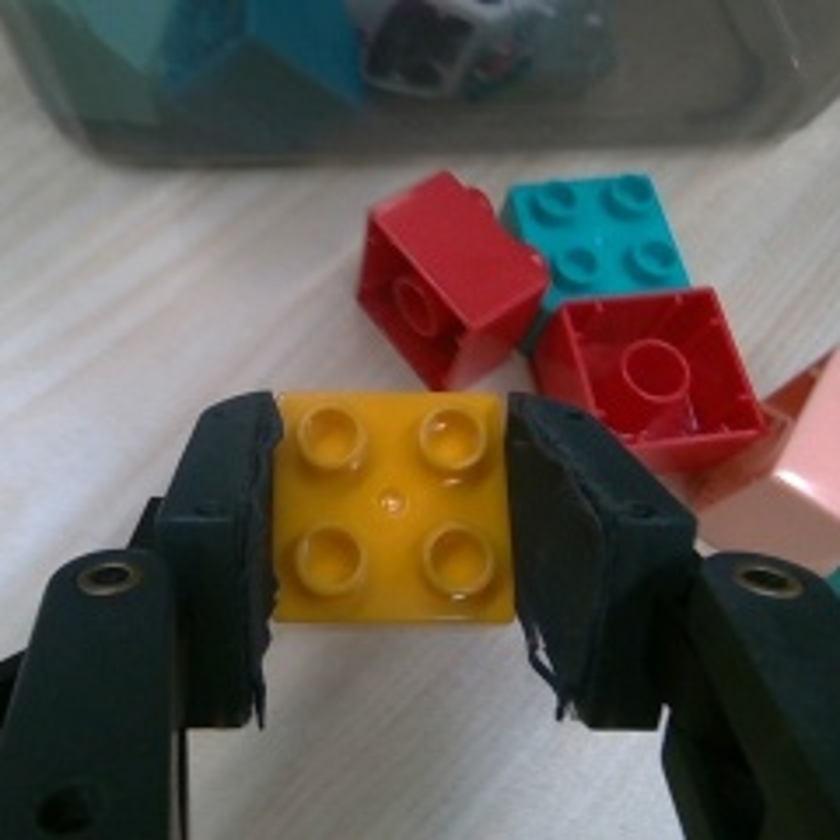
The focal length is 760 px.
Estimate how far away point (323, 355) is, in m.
0.166
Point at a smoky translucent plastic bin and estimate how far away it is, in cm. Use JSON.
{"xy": [173, 78], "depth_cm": 15.7}
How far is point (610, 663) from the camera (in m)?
0.077
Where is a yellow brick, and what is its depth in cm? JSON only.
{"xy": [390, 460], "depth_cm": 10.8}
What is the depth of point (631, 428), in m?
0.146
